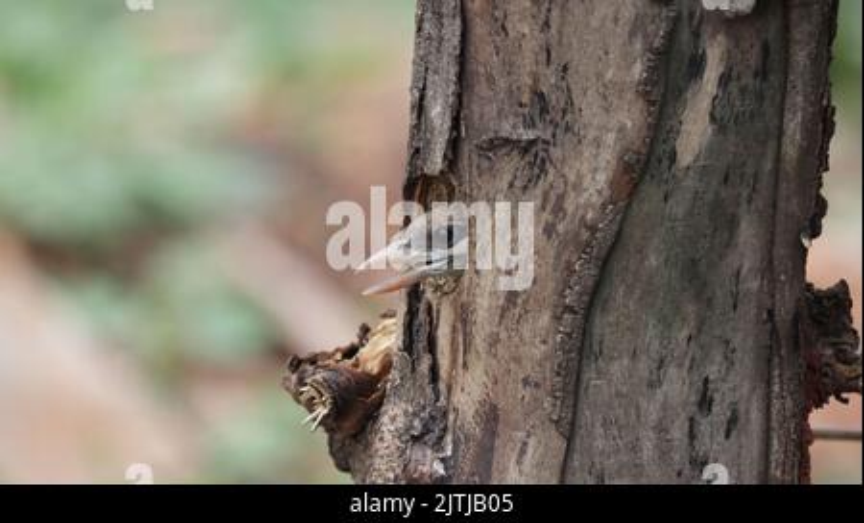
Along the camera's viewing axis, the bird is 97.1 centimeters out.
